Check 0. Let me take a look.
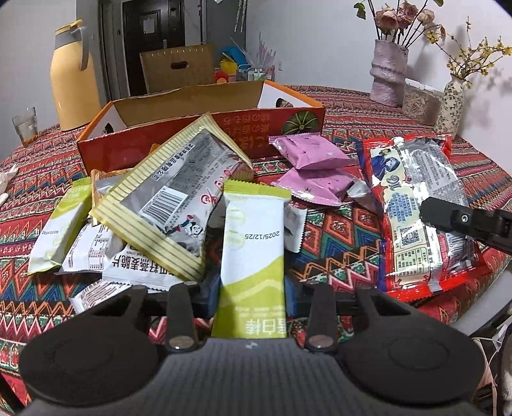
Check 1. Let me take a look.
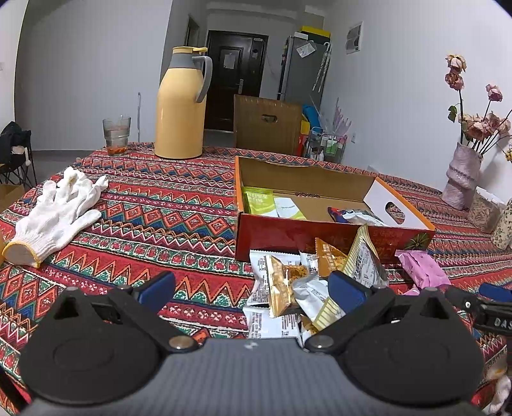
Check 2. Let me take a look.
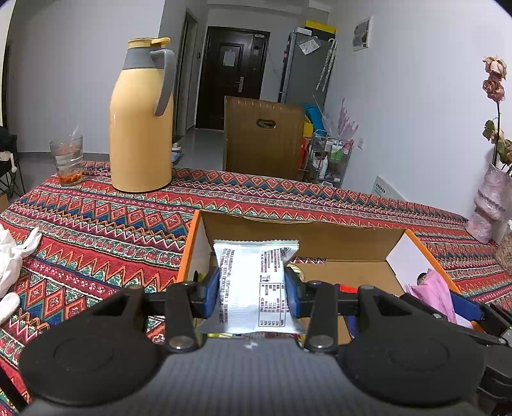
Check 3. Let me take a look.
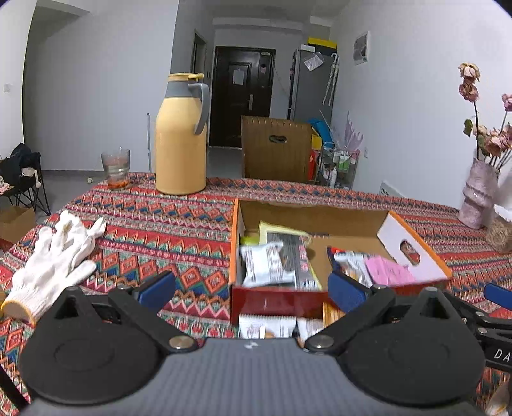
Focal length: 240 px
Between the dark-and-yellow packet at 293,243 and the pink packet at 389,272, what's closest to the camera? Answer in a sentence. The pink packet is closest.
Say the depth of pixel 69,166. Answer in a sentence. The camera is 2.659 m from pixel 69,166.
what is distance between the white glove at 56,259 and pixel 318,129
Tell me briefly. Straight line: 2.717 m.
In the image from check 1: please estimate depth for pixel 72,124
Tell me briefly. 2.362 m or so.
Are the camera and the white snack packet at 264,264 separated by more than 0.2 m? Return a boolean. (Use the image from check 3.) True
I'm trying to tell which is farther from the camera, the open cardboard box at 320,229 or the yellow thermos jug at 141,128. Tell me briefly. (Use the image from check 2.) Probably the yellow thermos jug.
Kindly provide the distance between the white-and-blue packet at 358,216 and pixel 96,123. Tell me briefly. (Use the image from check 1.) About 3.187 m apart.
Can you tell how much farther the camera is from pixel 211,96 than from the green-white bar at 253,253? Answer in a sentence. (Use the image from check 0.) Pixel 211,96 sits 0.296 m further back.
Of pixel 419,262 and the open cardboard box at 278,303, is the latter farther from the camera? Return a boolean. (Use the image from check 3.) False
